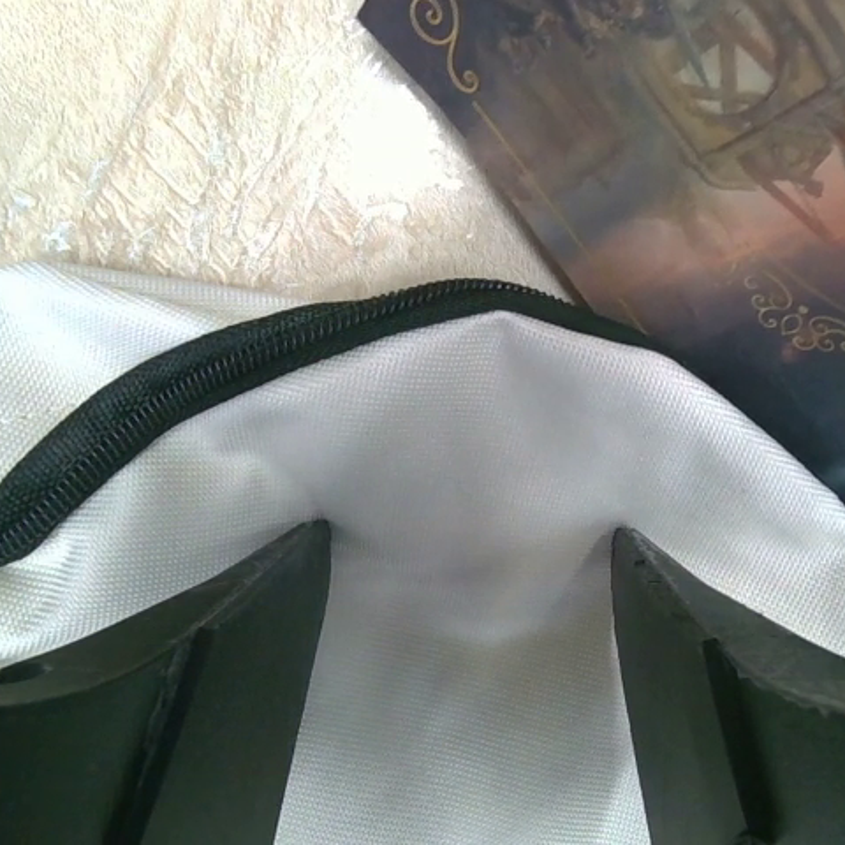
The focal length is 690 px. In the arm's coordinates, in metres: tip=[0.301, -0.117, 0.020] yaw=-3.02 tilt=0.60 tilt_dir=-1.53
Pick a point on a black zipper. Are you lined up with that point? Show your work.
Black zipper: at (215, 368)
Where the gripper would land if lowered straight down: (468, 541)
Offset right in the image ≈ -0.044 m
Offset up in the image ≈ 0.041 m
Image right, in the arm's axes = (cos(yaw), sin(yaw)) = (cos(-3.02), sin(-3.02)) = (-0.993, -0.121)
Image up, in the arm's axes = (-sin(yaw), cos(yaw)) = (0.121, -0.993)
Move = offset right × image right + offset up × image up = -0.044 × (-0.993, -0.121) + 0.041 × (0.121, -0.993) = (0.049, -0.035) m
New position = tip + move = (0.301, -0.117) + (0.049, -0.035) = (0.350, -0.152) m
Distance to move = √(0.049² + (-0.035)²) = 0.060 m
Lined up (within 0.02 m)? 0.060 ≥ 0.02, so no
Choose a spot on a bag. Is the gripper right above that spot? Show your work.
Bag: at (136, 430)
Where the gripper would land if lowered straight down: (468, 541)
Offset right in the image ≈ -0.059 m
Offset up in the image ≈ 0.029 m
Image right, in the arm's axes = (cos(yaw), sin(yaw)) = (cos(-3.02), sin(-3.02)) = (-0.993, -0.121)
Image up, in the arm's axes = (-sin(yaw), cos(yaw)) = (0.121, -0.993)
Move = offset right × image right + offset up × image up = -0.059 × (-0.993, -0.121) + 0.029 × (0.121, -0.993) = (0.062, -0.022) m
New position = tip + move = (0.301, -0.117) + (0.062, -0.022) = (0.363, -0.139) m
Distance to move = √(0.062² + (-0.022)²) = 0.066 m
Lined up (within 0.02 m)? 0.066 ≥ 0.02, so no
